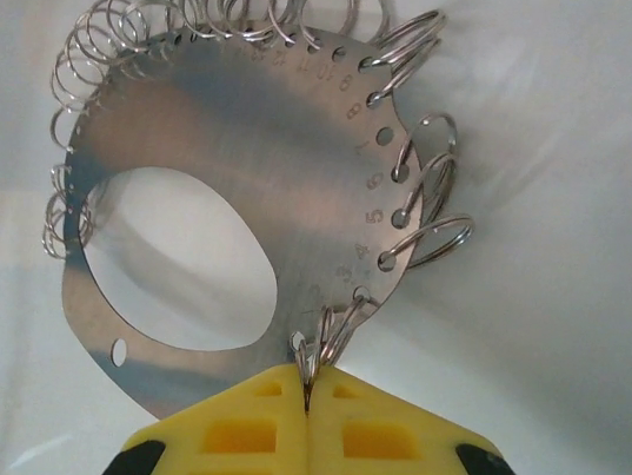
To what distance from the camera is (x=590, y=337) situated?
0.320 ft

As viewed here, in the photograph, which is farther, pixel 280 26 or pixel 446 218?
pixel 280 26

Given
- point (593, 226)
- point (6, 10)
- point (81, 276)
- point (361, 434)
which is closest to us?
point (361, 434)

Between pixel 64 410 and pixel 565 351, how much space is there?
0.226m

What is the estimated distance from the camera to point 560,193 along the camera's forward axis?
0.099 m

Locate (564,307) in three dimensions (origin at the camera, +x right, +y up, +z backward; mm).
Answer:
(53, -15, -100)

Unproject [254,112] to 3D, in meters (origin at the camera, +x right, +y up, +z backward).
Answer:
(-0.018, 0.037, -0.137)

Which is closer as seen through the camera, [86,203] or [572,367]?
[572,367]

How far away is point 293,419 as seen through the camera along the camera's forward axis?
0.231 ft

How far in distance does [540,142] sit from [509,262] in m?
0.027

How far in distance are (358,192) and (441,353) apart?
0.045m

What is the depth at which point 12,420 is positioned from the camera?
10.28 inches

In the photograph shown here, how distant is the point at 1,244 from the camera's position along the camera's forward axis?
0.863 ft

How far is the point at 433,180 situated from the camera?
111mm

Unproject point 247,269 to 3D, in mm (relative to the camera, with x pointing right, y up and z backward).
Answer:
(-22, -10, -152)

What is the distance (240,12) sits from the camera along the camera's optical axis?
145 millimetres

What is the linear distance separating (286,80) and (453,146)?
0.051 m

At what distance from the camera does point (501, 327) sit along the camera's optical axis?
0.352 feet

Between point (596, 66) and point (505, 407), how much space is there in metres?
0.076

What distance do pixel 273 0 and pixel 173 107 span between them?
51 mm

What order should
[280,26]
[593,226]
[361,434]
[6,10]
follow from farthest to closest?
[6,10] > [280,26] > [593,226] > [361,434]

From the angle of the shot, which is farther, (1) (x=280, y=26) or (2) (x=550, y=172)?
(1) (x=280, y=26)

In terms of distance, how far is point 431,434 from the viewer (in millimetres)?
67
